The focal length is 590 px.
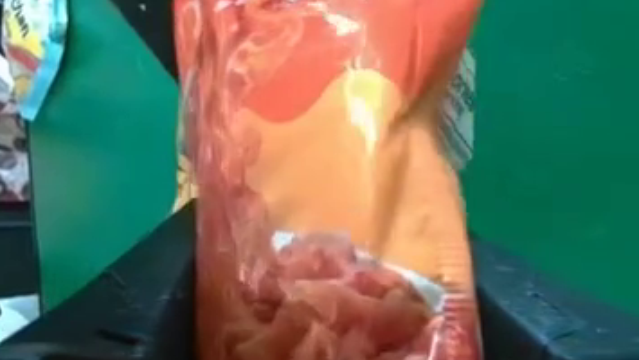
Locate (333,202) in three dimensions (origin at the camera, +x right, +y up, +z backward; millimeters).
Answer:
(2, -3, -77)

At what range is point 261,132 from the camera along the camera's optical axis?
82 millimetres

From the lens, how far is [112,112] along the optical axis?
0.411 meters

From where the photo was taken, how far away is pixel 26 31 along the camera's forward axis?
0.471 m

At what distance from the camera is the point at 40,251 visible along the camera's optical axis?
534 mm

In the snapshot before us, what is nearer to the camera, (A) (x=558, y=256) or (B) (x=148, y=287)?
(B) (x=148, y=287)

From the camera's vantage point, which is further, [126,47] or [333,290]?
[126,47]

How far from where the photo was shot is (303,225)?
78 mm

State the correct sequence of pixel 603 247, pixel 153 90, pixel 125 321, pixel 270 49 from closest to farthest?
pixel 125 321
pixel 270 49
pixel 603 247
pixel 153 90

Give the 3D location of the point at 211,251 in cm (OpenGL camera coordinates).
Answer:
(-1.5, -1.0, -8.3)

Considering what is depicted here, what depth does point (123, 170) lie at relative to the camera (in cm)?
39.2

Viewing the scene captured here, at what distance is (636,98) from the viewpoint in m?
0.151

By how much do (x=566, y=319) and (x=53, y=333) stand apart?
55 mm

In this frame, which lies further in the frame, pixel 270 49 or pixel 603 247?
pixel 603 247

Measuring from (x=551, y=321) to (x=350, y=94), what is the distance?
0.036 m

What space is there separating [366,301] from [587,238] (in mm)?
107

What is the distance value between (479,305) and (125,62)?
0.372m

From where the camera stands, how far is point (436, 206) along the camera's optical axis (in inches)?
3.14

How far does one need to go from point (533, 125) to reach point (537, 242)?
0.032 m

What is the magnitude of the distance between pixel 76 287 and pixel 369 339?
0.435 m

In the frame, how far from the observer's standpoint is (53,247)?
1.660ft

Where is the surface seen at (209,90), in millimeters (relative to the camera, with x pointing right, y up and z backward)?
(-17, 13, -86)

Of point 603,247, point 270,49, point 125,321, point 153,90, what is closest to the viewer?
point 125,321
